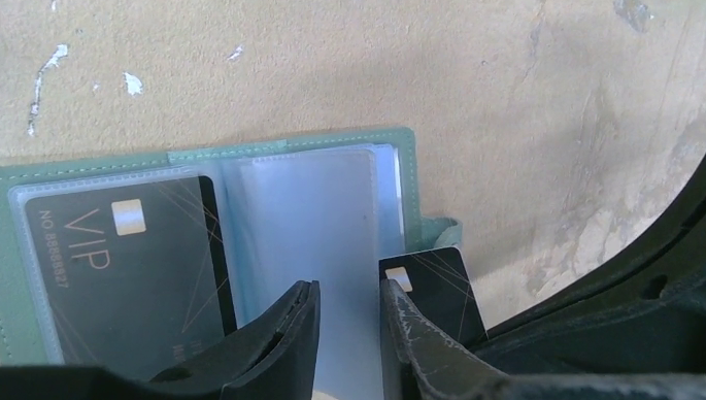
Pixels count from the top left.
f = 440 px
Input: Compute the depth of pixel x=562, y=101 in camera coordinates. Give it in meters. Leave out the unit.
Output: 0.238
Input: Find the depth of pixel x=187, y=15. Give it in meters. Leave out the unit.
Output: 0.158
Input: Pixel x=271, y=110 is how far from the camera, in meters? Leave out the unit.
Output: 0.173
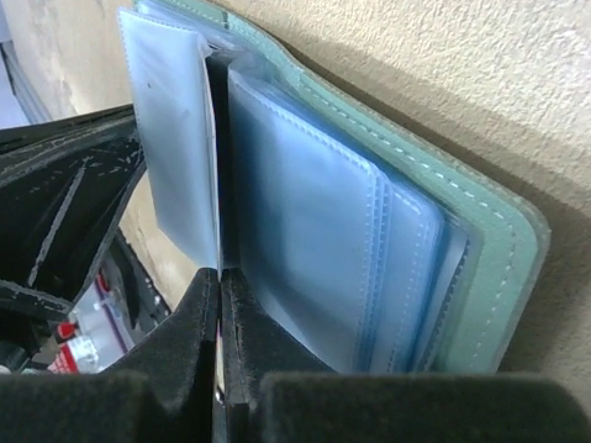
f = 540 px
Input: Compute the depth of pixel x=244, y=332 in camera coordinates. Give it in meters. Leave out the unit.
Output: 0.095
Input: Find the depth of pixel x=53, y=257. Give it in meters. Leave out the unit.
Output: 0.190
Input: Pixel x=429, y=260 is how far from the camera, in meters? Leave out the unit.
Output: 0.098
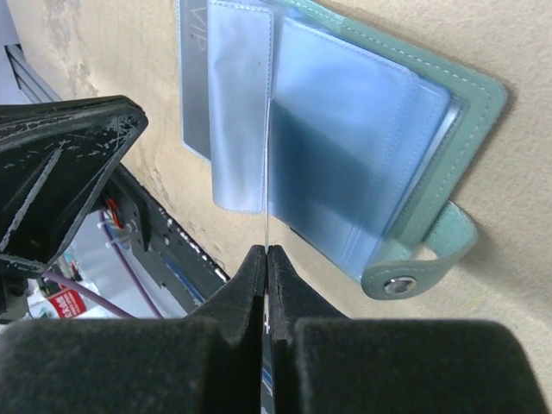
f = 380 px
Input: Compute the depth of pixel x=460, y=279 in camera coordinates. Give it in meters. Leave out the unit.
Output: 0.140
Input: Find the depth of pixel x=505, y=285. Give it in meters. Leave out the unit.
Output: 0.127
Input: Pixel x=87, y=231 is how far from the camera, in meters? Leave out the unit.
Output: 0.623
